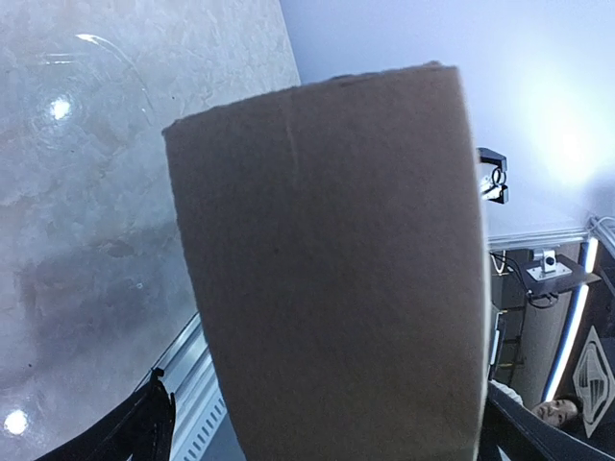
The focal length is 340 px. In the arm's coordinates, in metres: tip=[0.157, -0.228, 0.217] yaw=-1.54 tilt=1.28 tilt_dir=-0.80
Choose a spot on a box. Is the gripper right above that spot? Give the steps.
Box: pixel (336, 269)
Where the gripper would land: (30, 338)
Gap right in the picture ~ -0.030 m (measured parallel to the ground, though from here the point appears right of the landing spot)
Gap up in the picture ~ 0.035 m
Picture right, in the arm's axes = (cos(yaw), sin(yaw)) = (cos(-1.54), sin(-1.54)) = (0.031, -1.000)
Picture up, in the arm's axes = (-sin(yaw), cos(yaw)) = (1.000, 0.031)
Move = gap right * picture right + gap up * picture up = -0.030 * (0.031, -1.000) + 0.035 * (1.000, 0.031) = (0.034, 0.031) m
New position = tip + move = (0.157, -0.228) + (0.034, 0.031) = (0.191, -0.197) m
Distance to move = sqrt(0.034**2 + 0.031**2) = 0.046 m
Lined up (within 0.02 m)? 0.046 >= 0.02, so no
